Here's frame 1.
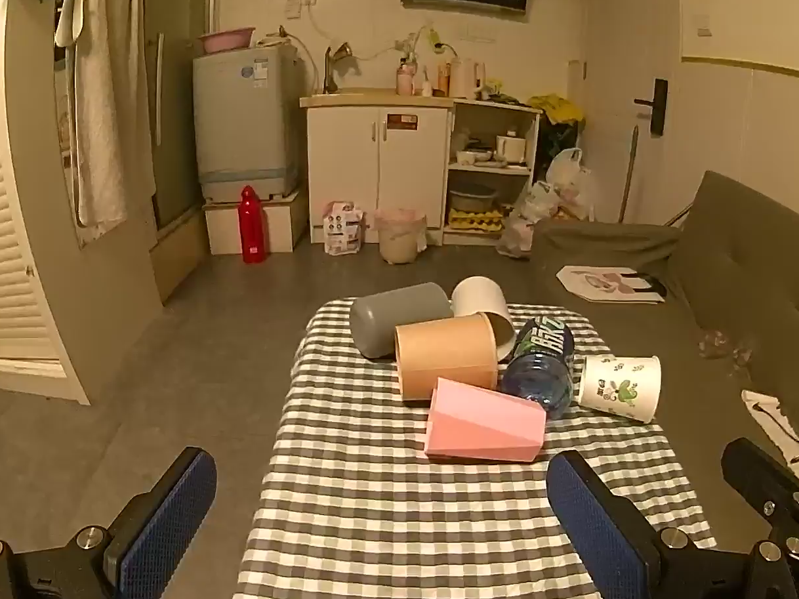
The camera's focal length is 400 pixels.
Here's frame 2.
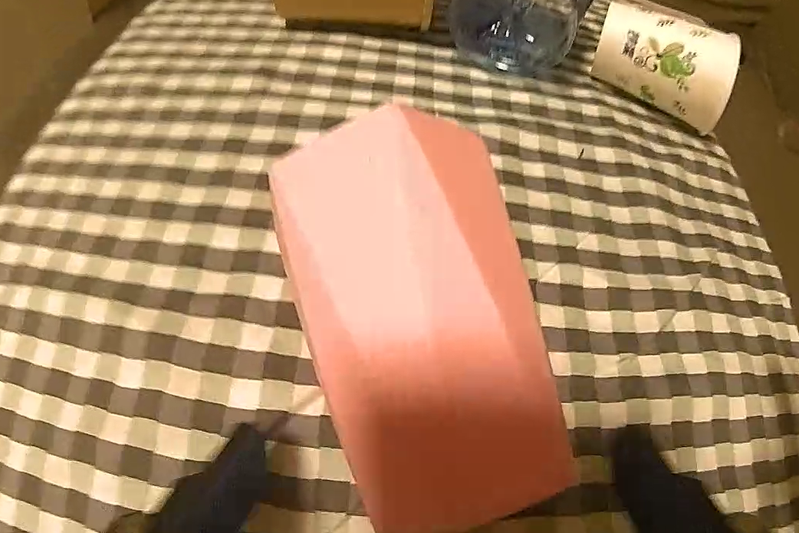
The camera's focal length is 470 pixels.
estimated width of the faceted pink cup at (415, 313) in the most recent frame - 51 millimeters
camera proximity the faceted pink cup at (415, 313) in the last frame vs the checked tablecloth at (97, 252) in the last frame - the faceted pink cup
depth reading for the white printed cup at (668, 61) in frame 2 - 217 millimeters
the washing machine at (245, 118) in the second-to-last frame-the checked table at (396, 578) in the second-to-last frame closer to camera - the checked table
